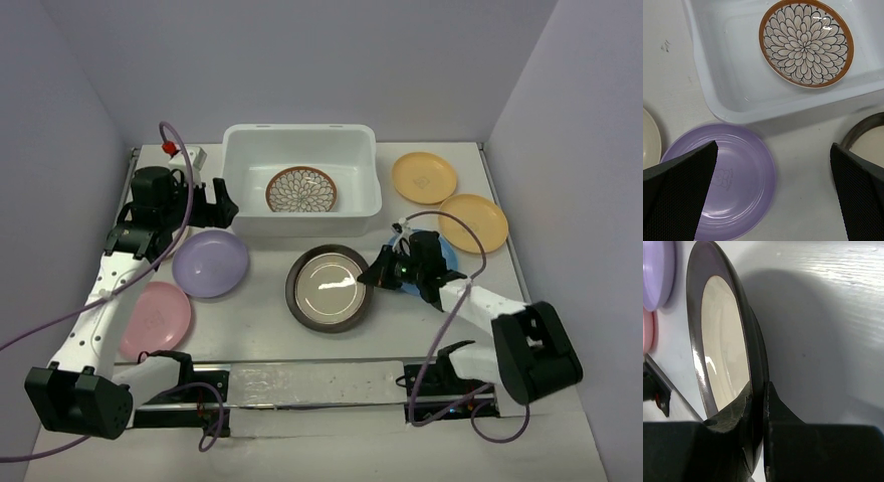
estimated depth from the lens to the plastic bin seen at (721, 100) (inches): 9.8
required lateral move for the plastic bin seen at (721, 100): left
